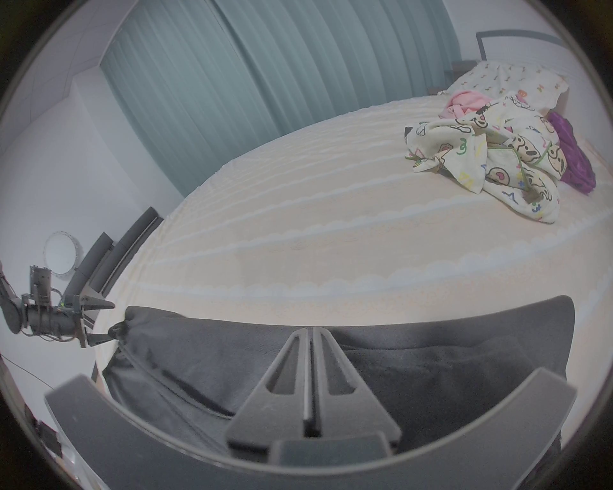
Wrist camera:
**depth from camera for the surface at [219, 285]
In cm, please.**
It's roughly 19.6 cm from the lens.

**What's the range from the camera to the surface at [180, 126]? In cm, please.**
Approximately 122.6 cm.

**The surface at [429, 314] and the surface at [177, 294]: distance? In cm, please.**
Estimated: 32.1 cm.

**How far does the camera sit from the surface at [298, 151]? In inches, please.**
19.2 in, roughly.

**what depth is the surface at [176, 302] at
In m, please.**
Close to 0.208 m.

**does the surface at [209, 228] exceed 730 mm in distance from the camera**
nope

